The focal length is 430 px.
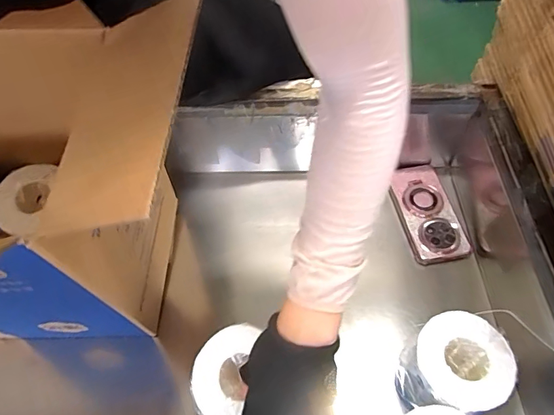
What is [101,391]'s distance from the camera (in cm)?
73.5

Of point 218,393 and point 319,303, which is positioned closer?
point 319,303

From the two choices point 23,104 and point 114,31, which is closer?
point 114,31

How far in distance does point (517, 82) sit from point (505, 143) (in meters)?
0.108

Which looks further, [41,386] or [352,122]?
[41,386]

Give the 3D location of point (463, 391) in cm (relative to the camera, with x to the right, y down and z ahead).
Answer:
(18.3, 18.1, 42.4)

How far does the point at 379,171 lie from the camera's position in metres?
0.315

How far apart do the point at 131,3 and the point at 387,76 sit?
29.3cm

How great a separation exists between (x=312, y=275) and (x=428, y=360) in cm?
18.9

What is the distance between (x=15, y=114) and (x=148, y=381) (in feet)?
1.454

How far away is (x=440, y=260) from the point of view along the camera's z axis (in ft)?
2.027

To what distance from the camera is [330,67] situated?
0.294m

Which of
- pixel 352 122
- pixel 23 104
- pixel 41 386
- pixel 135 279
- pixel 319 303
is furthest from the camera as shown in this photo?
pixel 41 386

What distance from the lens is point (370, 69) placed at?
0.285 metres

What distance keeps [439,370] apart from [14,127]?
57.8 centimetres

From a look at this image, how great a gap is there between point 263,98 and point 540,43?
33.1 centimetres

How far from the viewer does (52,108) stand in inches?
21.43

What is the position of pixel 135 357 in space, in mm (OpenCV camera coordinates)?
(-202, 214, 618)

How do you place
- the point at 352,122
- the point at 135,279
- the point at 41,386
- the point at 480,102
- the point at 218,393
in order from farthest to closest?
the point at 41,386 > the point at 480,102 > the point at 135,279 > the point at 218,393 > the point at 352,122

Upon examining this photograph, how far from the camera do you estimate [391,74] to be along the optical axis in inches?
11.44

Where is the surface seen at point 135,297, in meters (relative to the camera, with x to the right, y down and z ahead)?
(-0.157, 0.100, 0.477)

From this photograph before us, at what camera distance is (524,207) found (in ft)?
1.625

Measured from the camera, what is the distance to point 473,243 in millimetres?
633
